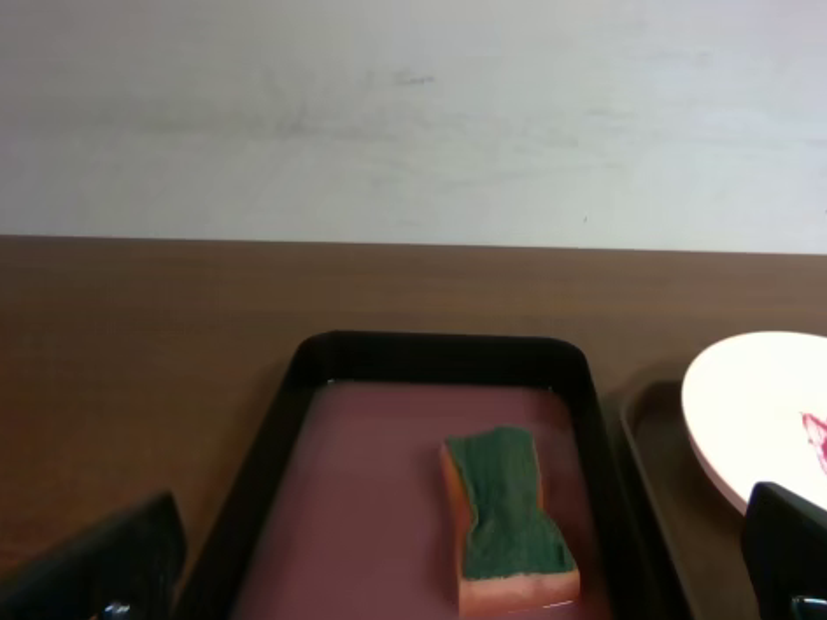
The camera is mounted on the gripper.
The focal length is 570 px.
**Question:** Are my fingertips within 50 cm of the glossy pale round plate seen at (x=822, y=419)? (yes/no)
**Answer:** Yes

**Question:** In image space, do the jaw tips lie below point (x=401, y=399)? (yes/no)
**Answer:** Yes

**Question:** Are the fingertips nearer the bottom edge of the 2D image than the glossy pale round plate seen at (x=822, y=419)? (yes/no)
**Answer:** Yes

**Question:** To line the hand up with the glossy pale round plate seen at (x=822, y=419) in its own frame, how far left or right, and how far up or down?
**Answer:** Right 22.7 cm, down 14.6 cm

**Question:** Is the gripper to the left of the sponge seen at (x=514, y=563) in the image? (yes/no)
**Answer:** Yes

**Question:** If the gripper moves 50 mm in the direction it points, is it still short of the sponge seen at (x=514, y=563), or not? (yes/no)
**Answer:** Yes

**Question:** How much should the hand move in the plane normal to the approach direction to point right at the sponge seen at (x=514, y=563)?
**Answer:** Right 2.1 cm, down 13.9 cm

